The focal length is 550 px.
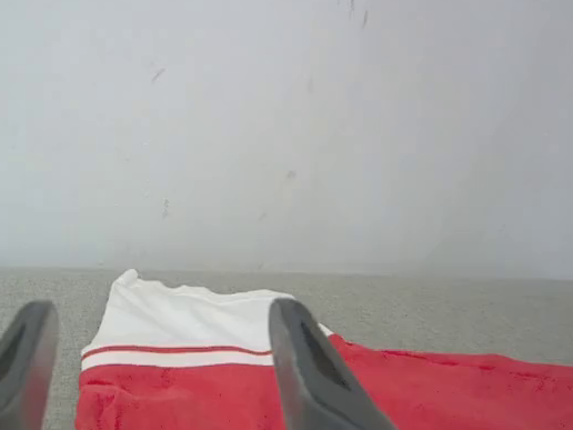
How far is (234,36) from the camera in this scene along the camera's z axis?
467 millimetres

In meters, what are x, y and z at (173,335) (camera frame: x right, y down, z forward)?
(-0.066, 0.070, 0.313)

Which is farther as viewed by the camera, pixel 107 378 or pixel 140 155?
pixel 140 155

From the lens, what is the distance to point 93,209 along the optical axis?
19.46 inches

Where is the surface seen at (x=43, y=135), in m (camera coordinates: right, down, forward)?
(-0.205, -0.069, 0.443)

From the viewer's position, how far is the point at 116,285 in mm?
357

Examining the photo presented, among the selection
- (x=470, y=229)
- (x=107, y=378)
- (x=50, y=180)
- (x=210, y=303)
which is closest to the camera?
(x=107, y=378)

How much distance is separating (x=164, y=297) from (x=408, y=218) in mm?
362

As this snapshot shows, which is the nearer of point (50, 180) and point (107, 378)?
point (107, 378)

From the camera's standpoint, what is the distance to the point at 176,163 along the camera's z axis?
19.80 inches

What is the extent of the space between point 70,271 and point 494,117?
46.1cm

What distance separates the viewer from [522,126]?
2.099 ft

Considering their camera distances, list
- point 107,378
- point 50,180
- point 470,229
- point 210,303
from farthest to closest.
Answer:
point 470,229 > point 50,180 > point 210,303 > point 107,378

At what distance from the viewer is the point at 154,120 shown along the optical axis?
475mm

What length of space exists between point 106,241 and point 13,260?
9.0 centimetres

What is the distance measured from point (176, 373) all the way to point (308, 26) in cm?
33.0

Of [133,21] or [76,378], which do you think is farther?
[133,21]

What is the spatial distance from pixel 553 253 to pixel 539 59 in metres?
0.279

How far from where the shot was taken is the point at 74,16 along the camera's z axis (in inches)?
16.09

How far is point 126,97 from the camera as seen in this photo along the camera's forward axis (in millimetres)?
455

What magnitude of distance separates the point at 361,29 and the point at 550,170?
1.033 ft

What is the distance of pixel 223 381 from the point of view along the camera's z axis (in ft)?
0.927

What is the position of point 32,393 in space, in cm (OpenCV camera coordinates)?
(-3.8, 2.7, 7.8)
